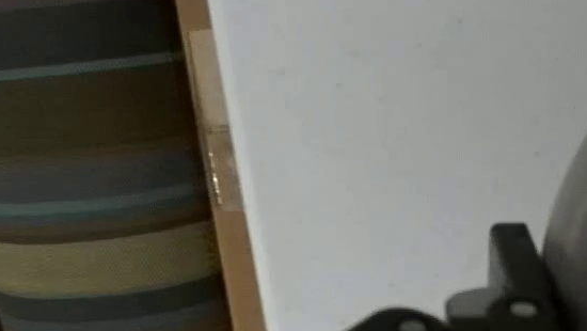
Tell me how far into the scene pixel column 37, row 21 sits, measured from the camera. Reply in plain English. Answer: Somewhere near 33.2 cm.
How far back is pixel column 96, row 274 relative to pixel column 412, row 79, as seen by the camera? Reply in plain English. Answer: Pixel column 96, row 274 sits 10.8 cm further back.
Work out how far pixel column 470, row 247 is from the camera's viewpoint. Reply in plain English. Answer: Roughly 25.8 cm from the viewpoint.
